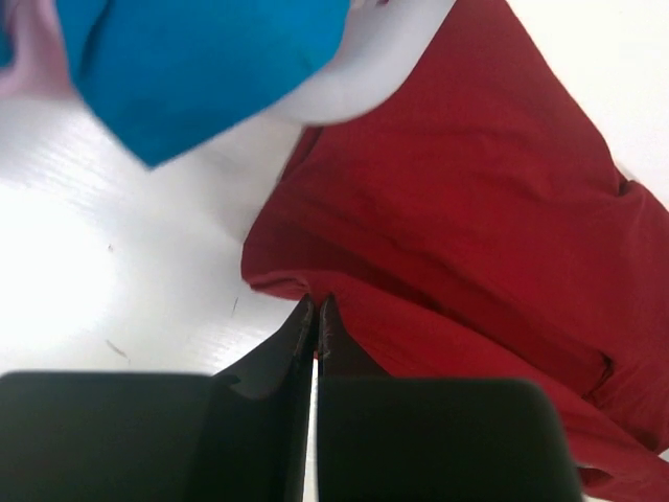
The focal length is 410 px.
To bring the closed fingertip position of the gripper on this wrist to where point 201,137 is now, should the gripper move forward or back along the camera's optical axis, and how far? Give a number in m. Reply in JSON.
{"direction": "back", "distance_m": 0.042}

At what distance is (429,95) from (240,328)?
0.18m

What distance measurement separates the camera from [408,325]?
0.920 ft

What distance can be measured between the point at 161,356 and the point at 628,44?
38.2 cm

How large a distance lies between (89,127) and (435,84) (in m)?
0.19

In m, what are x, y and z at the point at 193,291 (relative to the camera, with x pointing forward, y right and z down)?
(0.230, -0.079, 0.020)

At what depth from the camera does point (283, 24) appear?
0.356 feet

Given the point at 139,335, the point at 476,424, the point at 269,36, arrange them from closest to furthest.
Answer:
1. the point at 476,424
2. the point at 269,36
3. the point at 139,335

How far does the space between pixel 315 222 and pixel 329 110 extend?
12.8 centimetres

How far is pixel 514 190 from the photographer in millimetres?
294

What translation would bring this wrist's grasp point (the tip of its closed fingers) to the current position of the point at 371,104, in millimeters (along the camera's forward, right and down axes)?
(-25, 17, -63)

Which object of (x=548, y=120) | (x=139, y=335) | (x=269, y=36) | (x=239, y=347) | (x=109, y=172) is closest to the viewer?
(x=269, y=36)

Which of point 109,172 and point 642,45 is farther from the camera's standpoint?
point 642,45

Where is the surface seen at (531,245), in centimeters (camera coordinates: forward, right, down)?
(31.8, 15.3, -0.8)

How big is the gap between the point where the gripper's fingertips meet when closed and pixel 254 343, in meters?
0.12

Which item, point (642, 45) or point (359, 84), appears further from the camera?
point (642, 45)

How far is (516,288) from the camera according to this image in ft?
1.06

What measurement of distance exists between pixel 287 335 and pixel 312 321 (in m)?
0.01

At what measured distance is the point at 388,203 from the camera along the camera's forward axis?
25.8 centimetres

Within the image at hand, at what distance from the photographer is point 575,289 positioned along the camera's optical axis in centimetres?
35.1

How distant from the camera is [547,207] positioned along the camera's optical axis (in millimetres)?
310

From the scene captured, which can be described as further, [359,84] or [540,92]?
[540,92]

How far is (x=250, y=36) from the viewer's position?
0.345ft

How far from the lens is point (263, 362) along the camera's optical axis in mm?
84

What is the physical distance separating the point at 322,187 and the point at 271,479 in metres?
0.20

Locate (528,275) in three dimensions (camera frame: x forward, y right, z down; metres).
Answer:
(0.326, 0.155, 0.016)

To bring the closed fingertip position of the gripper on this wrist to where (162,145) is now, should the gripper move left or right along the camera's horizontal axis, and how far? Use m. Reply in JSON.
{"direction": "left", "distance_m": 0.038}
